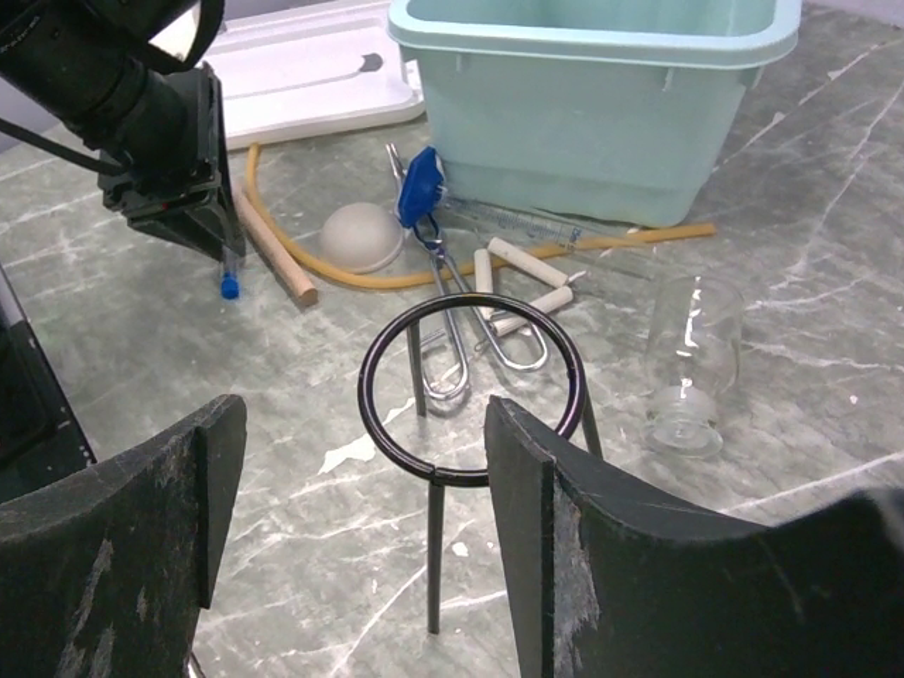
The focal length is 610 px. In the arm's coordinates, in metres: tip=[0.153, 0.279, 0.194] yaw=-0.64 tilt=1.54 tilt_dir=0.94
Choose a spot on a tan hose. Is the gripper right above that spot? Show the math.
Tan hose: at (699, 229)
Going straight down, the gripper lands at: (429, 600)
Gap right in the image ≈ 0.187 m
Gap up in the image ≈ 0.230 m
Image right, in the arm's axes = (cos(yaw), sin(yaw)) = (cos(-0.64), sin(-0.64)) = (0.802, -0.597)
Image up, in the arm's axes = (-sin(yaw), cos(yaw)) = (0.597, 0.802)
Move = gap right × image right + gap up × image up = 0.187 × (0.802, -0.597) + 0.230 × (0.597, 0.802) = (0.287, 0.073) m
New position = tip + move = (0.153, 0.279) + (0.287, 0.073) = (0.440, 0.352) m
Distance to move = √(0.287² + 0.073²) = 0.296 m
Lined up (within 0.02 m)? 0.296 ≥ 0.02, so no
